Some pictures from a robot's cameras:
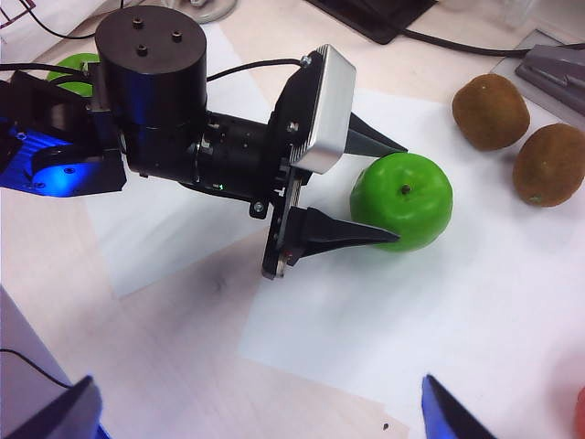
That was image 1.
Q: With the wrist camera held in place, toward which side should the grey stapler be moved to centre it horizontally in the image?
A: left
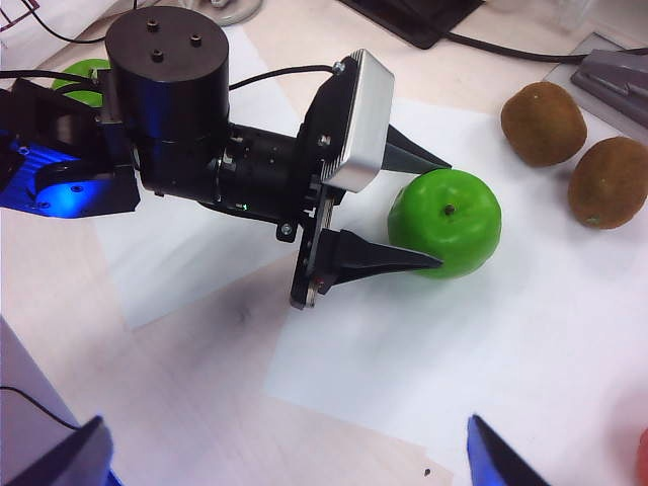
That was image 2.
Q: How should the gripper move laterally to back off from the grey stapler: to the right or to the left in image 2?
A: left
